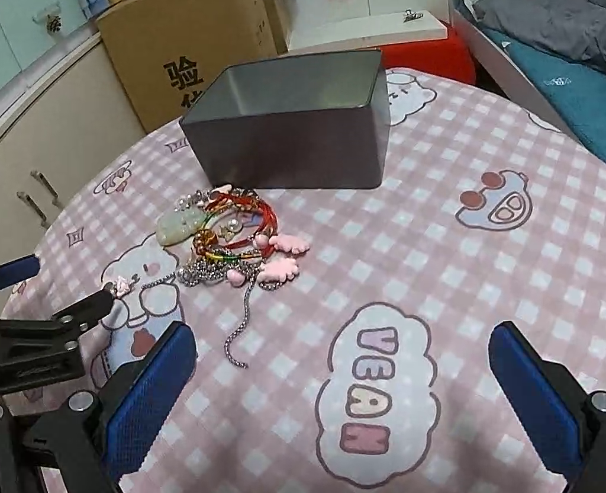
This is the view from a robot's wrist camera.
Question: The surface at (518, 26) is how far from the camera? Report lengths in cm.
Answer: 90.4 centimetres.

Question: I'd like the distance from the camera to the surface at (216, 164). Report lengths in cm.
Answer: 27.3 centimetres.

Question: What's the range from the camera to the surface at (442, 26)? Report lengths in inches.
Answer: 45.6 inches.

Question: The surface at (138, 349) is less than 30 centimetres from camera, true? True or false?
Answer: True.

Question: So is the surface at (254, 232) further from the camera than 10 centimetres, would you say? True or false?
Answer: True.

